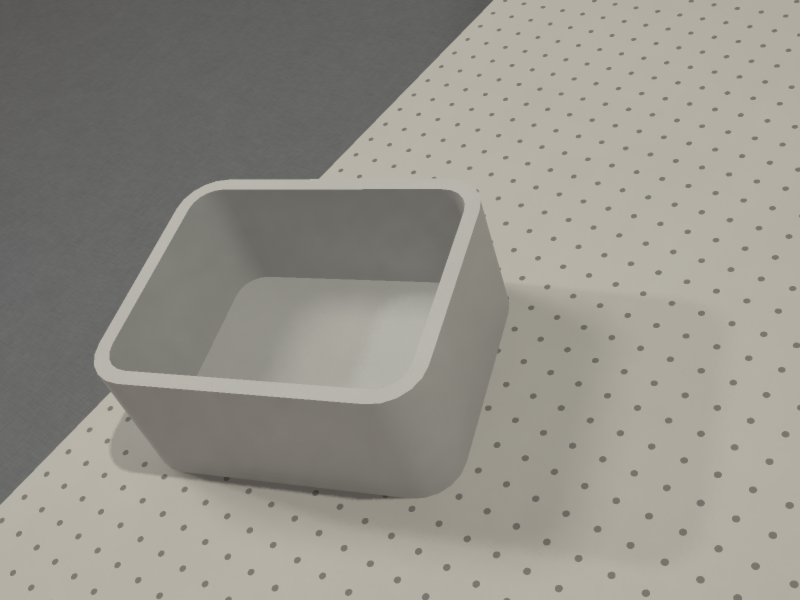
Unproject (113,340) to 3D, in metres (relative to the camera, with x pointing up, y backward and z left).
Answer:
(-0.011, -0.292, 0.080)

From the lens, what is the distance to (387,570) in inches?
10.67

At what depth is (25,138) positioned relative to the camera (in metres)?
1.883

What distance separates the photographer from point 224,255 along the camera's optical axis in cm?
34.3

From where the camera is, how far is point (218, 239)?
0.338 metres

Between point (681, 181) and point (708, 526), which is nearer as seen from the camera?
point (708, 526)

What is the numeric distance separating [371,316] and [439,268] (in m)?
0.026

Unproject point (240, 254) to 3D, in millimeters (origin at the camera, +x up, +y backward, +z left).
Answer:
(15, -346, 52)

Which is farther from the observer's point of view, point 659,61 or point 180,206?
point 659,61

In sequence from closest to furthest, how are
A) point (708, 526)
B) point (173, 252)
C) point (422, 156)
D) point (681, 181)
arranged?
point (708, 526) < point (173, 252) < point (681, 181) < point (422, 156)

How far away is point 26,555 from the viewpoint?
305 millimetres

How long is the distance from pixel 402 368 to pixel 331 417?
0.053 m

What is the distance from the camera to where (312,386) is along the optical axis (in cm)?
26.2

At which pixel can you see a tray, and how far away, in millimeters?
[314, 322], 334 millimeters

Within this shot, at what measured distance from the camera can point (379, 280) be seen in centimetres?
33.9

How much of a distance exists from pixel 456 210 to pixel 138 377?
10.0 cm

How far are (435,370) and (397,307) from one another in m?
0.070

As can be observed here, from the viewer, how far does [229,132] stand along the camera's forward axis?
1727 mm
